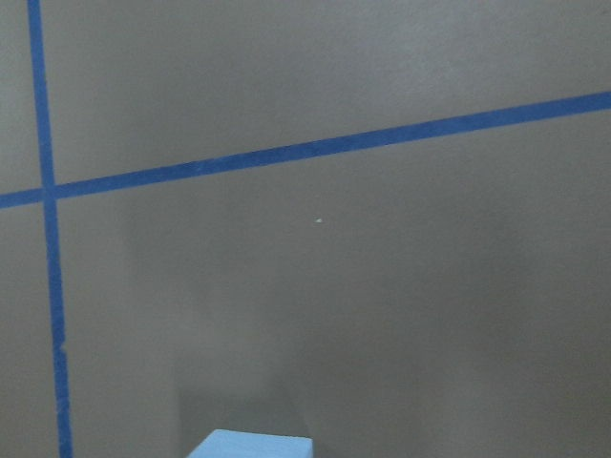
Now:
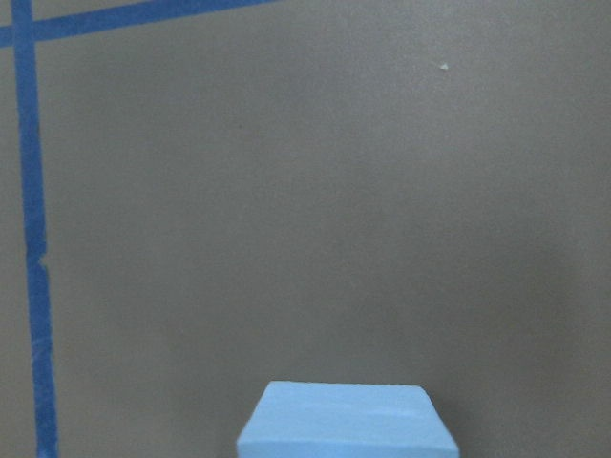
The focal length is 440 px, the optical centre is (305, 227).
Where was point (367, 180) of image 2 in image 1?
[269, 296]
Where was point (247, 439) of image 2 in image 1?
out of view
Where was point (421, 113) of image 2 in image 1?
[304, 250]
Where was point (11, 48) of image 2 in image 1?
[41, 203]
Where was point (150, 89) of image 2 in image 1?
[130, 232]
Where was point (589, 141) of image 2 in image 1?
[413, 271]
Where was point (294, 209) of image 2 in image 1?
[223, 315]
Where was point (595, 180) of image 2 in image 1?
[417, 298]
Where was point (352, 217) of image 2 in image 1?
[260, 320]
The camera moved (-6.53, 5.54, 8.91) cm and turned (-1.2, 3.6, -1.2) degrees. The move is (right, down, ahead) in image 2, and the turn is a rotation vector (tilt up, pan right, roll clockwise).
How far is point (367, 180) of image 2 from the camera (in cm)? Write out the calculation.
In image 1: (269, 296)
Lens distortion: small
With the camera's turn undone = (269, 296) rotated by (1.2, -3.6, 1.2) degrees = (240, 286)
Parallax in x = 240 − 367 = -127 px
Pixels from centre = 240 − 305 = -65 px
Depth = (focal length × move right − pixels from centre × move ahead) / parallax = (440 × (-6.53) − (-65) × 8.91) / (-127) = (-2873.2 − (-579.15)) / (-127) = -2294.05 / (-127) = 18.1 cm
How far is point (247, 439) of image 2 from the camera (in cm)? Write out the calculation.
In image 1: out of view, so can't triangulate
Estimated depth ≈ 12.0 cm
